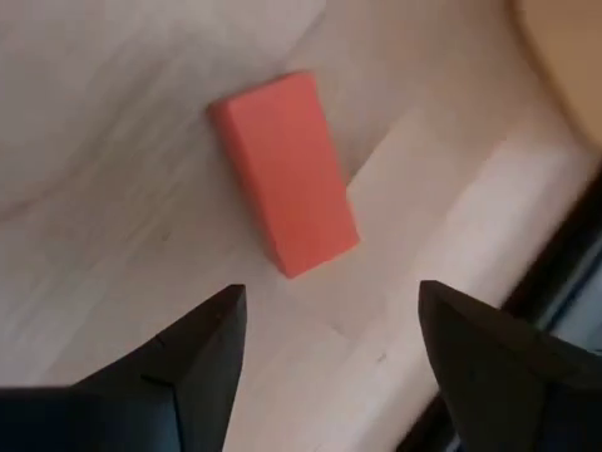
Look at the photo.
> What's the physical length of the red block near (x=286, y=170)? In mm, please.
approximately 58 millimetres
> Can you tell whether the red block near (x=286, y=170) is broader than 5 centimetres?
nope
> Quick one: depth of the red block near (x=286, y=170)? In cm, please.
approximately 12.1 centimetres
